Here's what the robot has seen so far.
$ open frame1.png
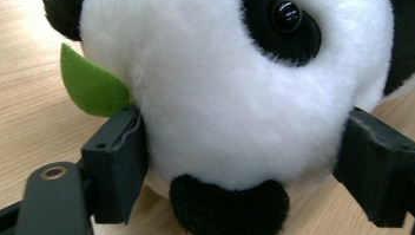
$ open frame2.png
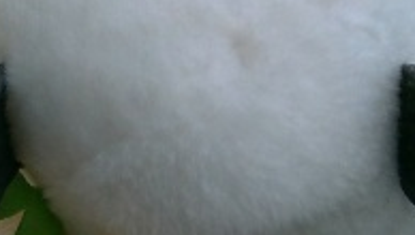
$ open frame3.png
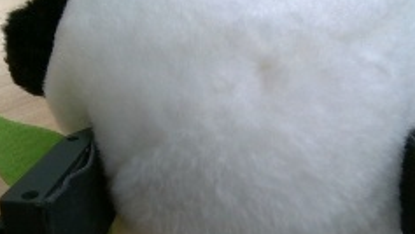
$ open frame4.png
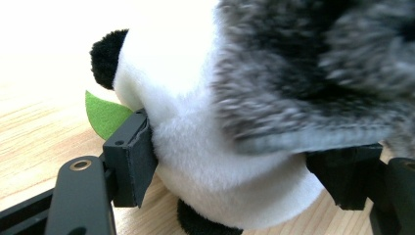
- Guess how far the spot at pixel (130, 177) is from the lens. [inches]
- ~2.8 inches.
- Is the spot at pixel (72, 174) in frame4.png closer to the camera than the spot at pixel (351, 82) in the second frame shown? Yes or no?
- Yes.
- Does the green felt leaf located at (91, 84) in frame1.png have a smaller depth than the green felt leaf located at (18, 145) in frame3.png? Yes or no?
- Yes.
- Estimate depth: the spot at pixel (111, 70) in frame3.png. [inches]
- ~3.7 inches.
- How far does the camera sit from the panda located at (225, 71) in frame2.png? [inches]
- ~3.7 inches.
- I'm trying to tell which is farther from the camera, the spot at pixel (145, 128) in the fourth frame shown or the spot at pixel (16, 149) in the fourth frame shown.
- The spot at pixel (16, 149) in the fourth frame shown.
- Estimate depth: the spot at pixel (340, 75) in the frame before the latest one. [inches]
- ~3.5 inches.
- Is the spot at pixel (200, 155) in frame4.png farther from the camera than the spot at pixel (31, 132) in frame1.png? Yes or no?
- No.
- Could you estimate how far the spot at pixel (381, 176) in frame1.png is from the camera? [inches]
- ~2.5 inches.
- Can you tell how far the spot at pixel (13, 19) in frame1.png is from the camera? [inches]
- ~7.0 inches.
